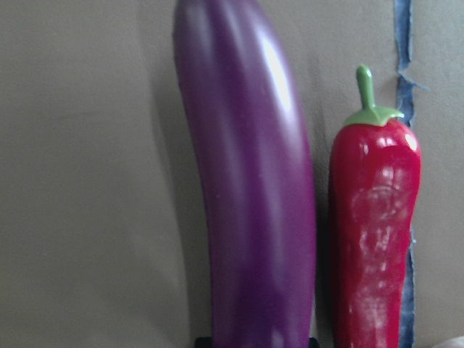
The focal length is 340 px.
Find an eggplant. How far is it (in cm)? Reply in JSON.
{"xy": [243, 109], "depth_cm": 11.2}
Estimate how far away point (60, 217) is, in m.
0.141
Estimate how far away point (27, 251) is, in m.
0.141
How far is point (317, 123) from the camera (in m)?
0.151
